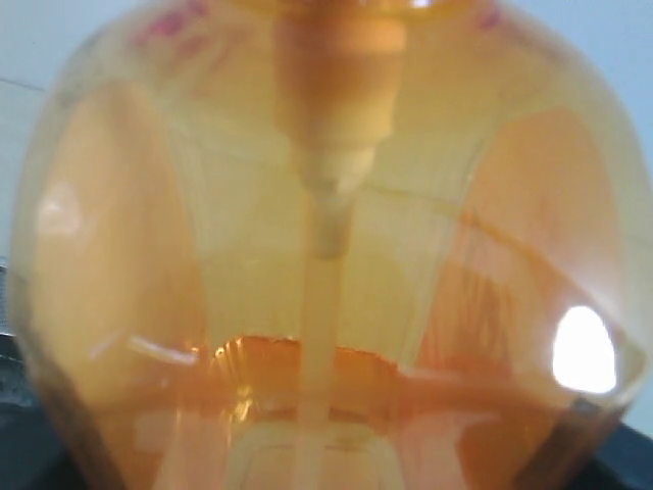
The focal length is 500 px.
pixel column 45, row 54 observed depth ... 39.4 centimetres.
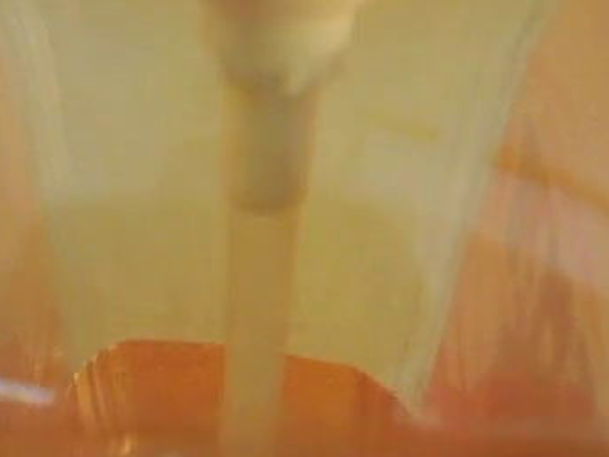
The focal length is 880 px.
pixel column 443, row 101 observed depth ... 28.1 centimetres.
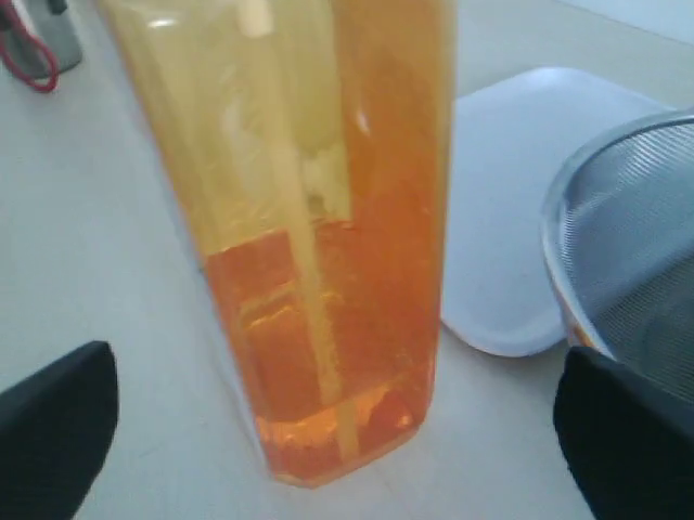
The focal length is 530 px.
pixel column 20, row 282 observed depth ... 29.4 centimetres.
